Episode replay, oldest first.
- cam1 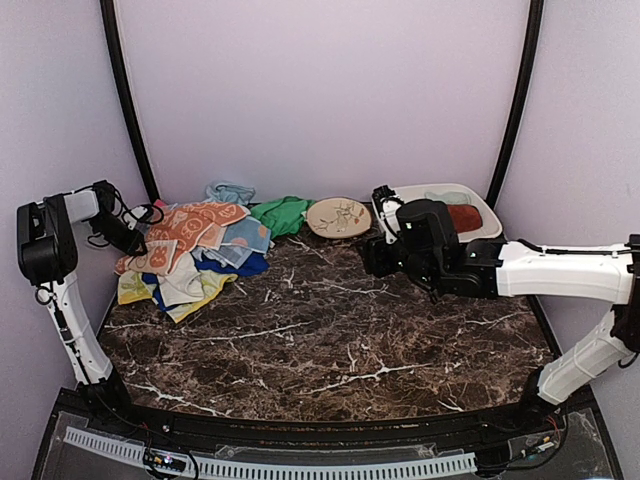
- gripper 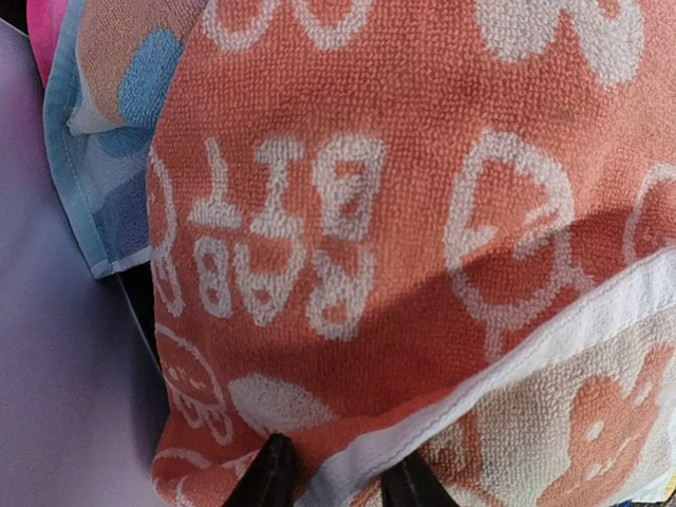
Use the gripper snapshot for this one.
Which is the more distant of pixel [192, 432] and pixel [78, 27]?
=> Pixel [192, 432]
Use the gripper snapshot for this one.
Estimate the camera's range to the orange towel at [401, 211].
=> About 7.7 centimeters
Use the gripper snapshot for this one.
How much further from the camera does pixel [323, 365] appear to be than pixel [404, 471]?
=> About 2.6 centimeters
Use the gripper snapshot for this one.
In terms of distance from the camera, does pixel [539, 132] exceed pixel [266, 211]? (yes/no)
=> No
